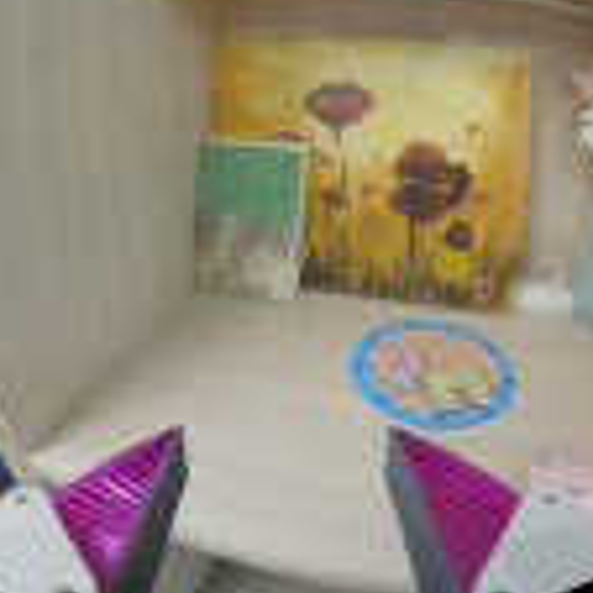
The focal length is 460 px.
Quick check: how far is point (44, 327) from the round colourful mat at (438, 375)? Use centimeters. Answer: about 46.0 centimeters
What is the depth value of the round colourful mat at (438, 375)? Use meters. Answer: about 0.550 meters
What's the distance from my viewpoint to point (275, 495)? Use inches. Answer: about 15.8 inches
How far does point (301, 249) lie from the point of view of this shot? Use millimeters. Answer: about 728 millimeters
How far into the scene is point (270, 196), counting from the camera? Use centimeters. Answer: about 67.4 centimeters
